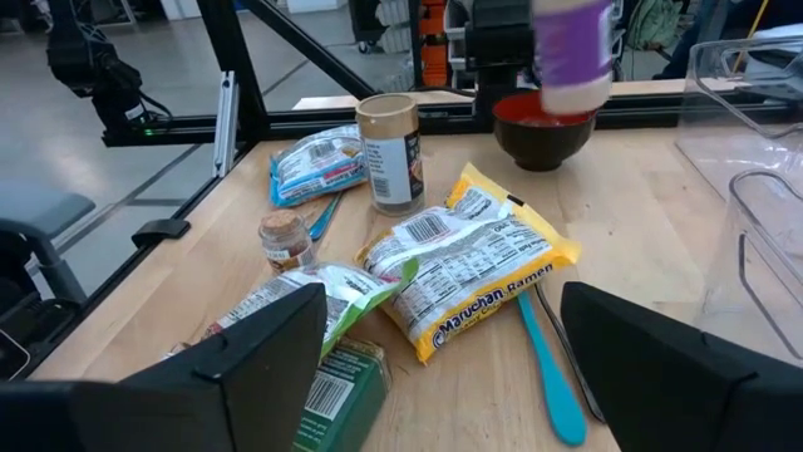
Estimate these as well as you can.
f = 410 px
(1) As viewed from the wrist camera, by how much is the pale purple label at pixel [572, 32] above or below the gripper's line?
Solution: 8.2 cm up
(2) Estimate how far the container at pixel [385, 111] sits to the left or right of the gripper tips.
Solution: 2.8 cm left
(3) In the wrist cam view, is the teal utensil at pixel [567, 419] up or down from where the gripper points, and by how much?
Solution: 13.1 cm down
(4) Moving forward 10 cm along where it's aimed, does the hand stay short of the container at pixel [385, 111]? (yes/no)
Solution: yes
